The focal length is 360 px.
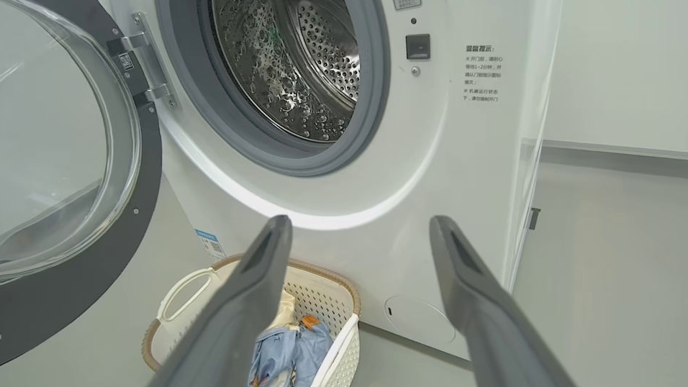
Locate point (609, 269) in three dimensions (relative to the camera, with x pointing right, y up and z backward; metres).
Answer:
(0.497, -0.142, -0.638)

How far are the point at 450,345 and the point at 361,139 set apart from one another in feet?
1.096

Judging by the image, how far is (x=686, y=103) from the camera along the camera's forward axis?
0.735 metres

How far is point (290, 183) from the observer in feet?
1.670

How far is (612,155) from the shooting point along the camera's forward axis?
0.957 meters

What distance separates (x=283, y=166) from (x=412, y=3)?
26.2 centimetres

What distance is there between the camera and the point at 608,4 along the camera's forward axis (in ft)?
2.362

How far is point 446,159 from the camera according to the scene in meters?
0.349

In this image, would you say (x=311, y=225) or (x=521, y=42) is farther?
(x=311, y=225)

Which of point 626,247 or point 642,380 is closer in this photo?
point 642,380

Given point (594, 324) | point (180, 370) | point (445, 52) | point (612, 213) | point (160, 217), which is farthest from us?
point (160, 217)

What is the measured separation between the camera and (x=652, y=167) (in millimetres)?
883

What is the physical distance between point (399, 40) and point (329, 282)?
347mm

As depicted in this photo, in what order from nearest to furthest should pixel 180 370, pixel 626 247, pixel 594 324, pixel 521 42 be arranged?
1. pixel 180 370
2. pixel 521 42
3. pixel 594 324
4. pixel 626 247

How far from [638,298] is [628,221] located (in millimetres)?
226

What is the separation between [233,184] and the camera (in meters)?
0.571

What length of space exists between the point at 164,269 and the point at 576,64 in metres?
1.074

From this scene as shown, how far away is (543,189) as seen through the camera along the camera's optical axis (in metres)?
0.874

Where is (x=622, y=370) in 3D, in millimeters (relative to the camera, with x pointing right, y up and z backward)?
(405, -257, -479)

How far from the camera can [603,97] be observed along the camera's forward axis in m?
0.804

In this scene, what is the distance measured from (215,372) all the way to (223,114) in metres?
0.503

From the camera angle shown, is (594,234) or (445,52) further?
(594,234)

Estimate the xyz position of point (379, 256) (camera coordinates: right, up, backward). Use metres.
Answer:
(0.047, -0.085, -0.469)
